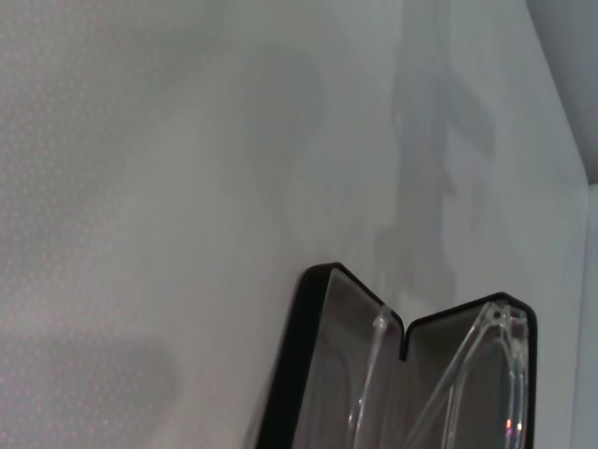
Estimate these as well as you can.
Check which of the surface at (304, 109) and the open case at (299, 355) is farther from the camera. Answer in a sentence. -> The surface at (304, 109) is further away.
How far is the surface at (346, 157) from where the picture was taken (centimetres)? Tell me briefly. -> Depth: 29.6 centimetres.
the depth at the surface at (544, 334) (centimetres)? Answer in a sentence. -> The depth is 50.7 centimetres.
Determine whether the surface at (188, 238) is located at a distance greater than 38 centimetres from the camera. (yes/no) -> No.
What's the distance to the surface at (313, 139) from the camera position (centimetres)? Answer in a sentence. -> The surface at (313, 139) sits about 27.4 centimetres away.
the depth at the surface at (475, 192) (centimetres)? Tell me briefly. -> 43.2 centimetres or so.
Let me know the depth of the surface at (127, 149). Answer in centimetres. Answer in a sentence. -> The camera is 18.9 centimetres from the surface at (127, 149).
